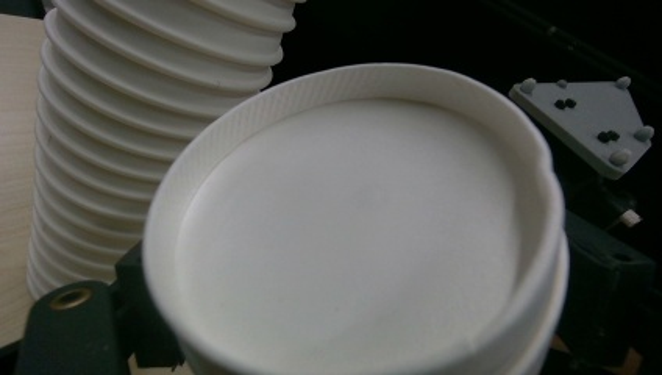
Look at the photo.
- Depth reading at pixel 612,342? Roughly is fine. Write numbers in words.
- seven centimetres
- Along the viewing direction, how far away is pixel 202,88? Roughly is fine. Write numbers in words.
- thirteen centimetres
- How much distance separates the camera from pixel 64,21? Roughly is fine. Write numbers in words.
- twelve centimetres
